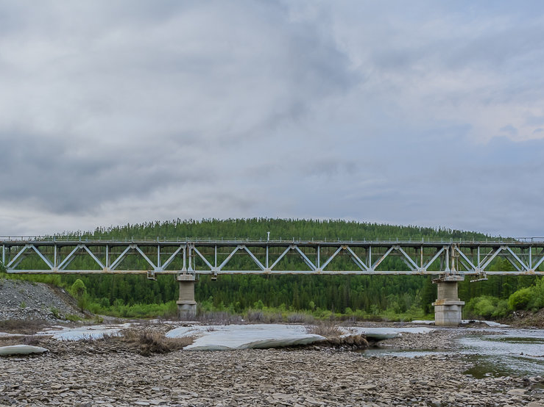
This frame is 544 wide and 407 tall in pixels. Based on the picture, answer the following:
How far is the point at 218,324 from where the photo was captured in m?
52.1

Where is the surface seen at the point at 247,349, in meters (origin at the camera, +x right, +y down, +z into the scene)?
(-0.99, 6.04, 24.88)

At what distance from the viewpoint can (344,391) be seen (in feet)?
44.3

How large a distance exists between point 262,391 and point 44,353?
1117 cm

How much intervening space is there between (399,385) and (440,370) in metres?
4.16

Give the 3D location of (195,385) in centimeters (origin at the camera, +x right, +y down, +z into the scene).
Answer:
(-179, 427, 1416)

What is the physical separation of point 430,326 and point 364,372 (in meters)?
51.3

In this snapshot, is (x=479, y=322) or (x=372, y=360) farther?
(x=479, y=322)

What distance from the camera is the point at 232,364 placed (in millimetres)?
18714

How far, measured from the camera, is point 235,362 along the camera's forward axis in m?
19.2

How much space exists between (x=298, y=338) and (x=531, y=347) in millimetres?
12063

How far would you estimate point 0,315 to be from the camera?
44665mm

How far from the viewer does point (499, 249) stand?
78.4 m

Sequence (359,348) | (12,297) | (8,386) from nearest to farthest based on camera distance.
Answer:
1. (8,386)
2. (359,348)
3. (12,297)

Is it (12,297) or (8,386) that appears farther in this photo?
(12,297)

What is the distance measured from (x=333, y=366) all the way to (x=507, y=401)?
733 cm

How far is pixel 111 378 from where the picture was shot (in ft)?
49.1

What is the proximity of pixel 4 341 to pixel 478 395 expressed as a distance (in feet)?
66.3

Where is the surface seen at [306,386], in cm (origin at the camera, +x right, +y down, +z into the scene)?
(82, 433, 1413)

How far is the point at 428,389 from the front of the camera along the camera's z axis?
14.0 m

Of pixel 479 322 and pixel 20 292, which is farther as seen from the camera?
pixel 479 322

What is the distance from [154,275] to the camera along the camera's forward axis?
257 feet

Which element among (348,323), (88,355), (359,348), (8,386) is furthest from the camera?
(348,323)
